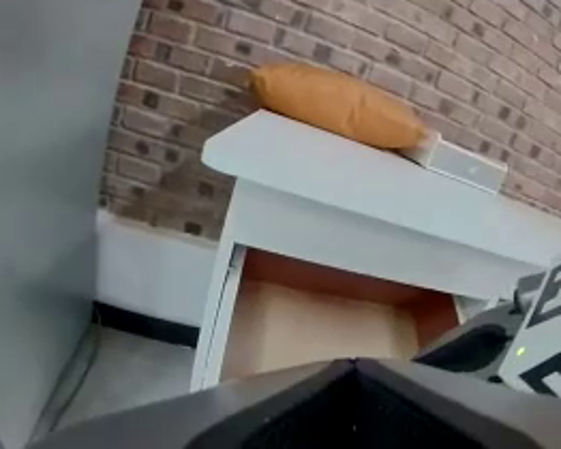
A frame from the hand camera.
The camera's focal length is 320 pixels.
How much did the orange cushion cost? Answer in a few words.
Can't tell from the photo
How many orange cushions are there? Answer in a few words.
Just one
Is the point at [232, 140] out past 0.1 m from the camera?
Yep.
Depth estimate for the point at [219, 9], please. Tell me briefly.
About 0.680 m.
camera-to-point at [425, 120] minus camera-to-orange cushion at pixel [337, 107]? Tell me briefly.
by 0.167 m
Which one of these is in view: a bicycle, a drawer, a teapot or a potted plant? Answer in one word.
Drawer
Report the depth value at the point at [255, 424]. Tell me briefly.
Depth: 0.070 m.
